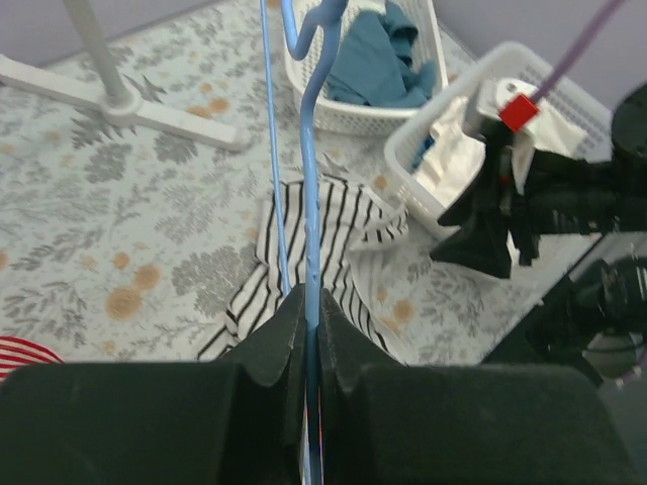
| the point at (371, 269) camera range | 54.6 cm. |
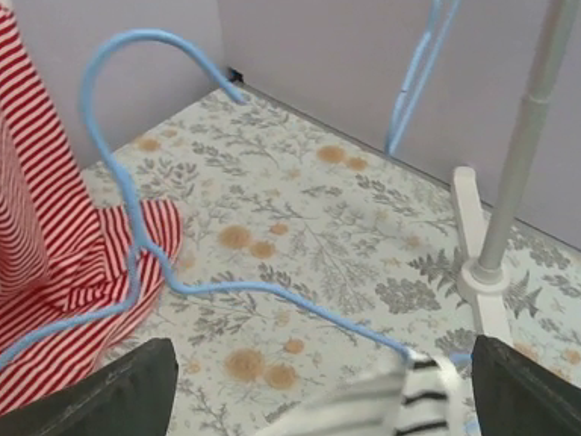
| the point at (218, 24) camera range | 96.6 cm. |
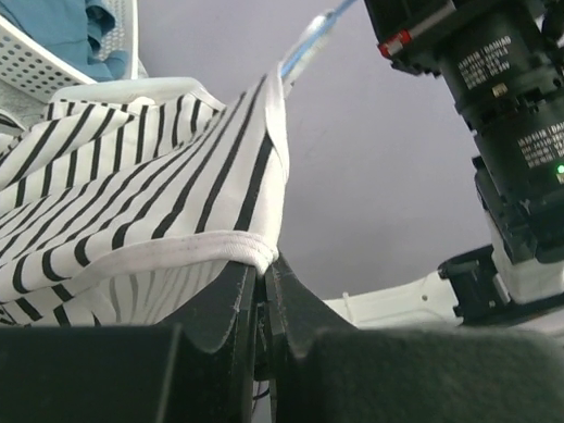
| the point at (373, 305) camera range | 51.8 cm. |
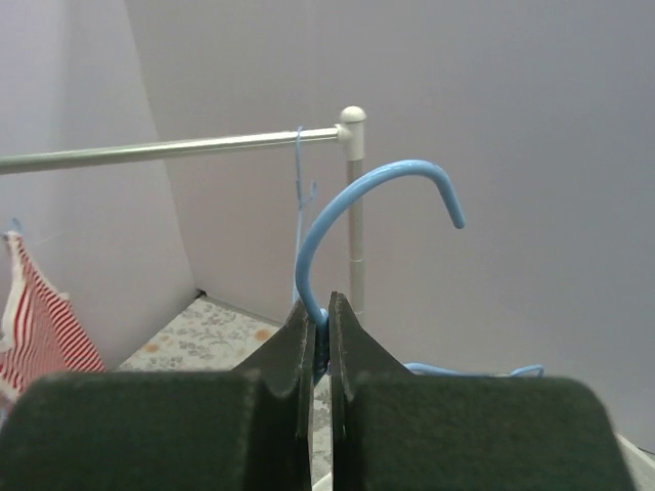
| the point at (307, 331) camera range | 10.3 cm. |
